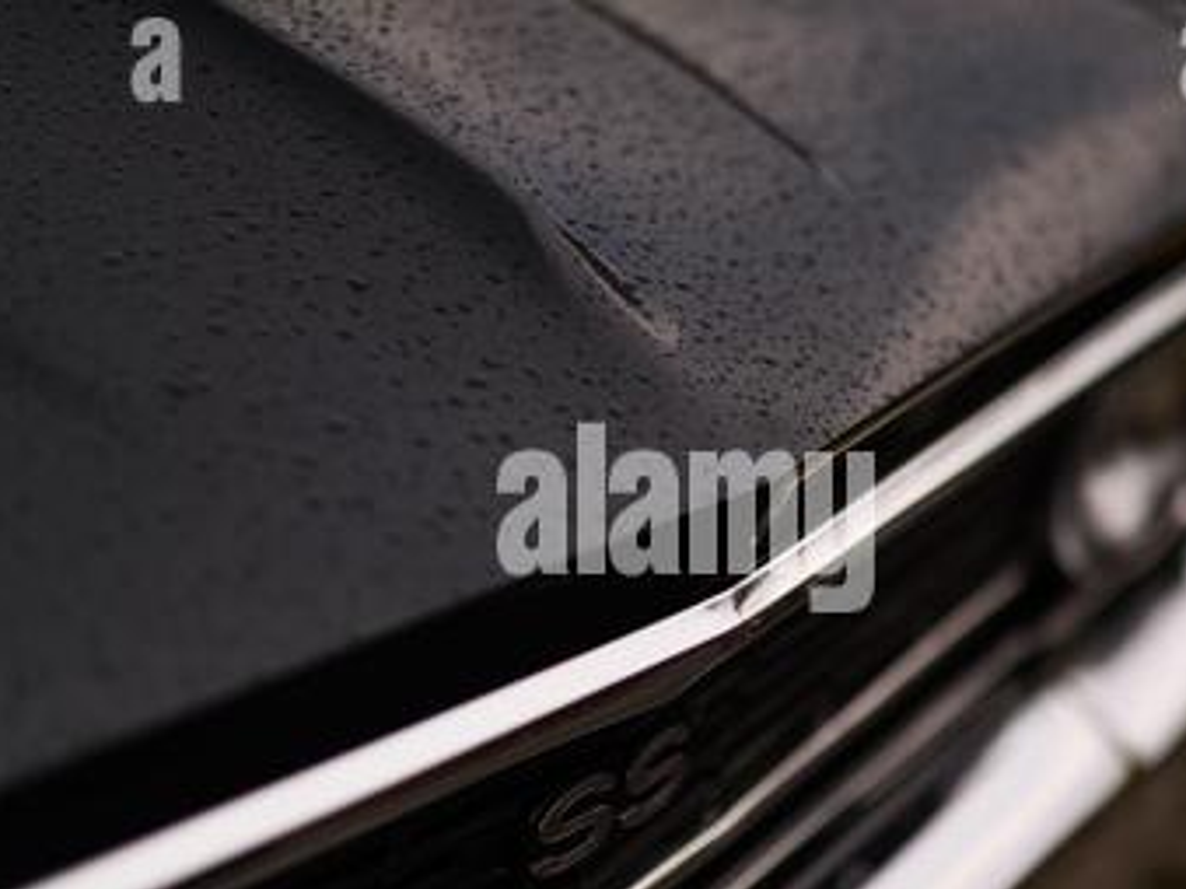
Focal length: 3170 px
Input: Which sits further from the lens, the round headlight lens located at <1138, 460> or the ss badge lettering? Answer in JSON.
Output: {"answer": "round headlight lens"}
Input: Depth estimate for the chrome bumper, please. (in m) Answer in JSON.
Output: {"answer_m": 1.76}
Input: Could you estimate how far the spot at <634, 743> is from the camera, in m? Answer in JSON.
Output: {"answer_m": 1.50}
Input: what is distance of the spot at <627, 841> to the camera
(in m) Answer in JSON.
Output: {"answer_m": 1.55}
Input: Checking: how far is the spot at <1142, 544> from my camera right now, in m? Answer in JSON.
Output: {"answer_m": 1.85}
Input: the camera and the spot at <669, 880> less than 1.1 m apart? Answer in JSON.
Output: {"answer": false}
